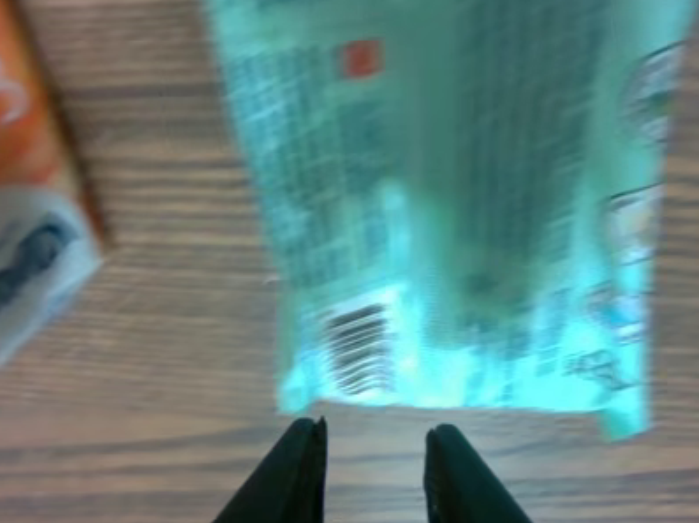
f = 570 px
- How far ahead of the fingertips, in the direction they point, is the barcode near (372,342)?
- 1.9cm
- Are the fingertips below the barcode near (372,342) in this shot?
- Yes
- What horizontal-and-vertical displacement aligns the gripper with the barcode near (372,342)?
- Left: 0.2cm and up: 0.9cm
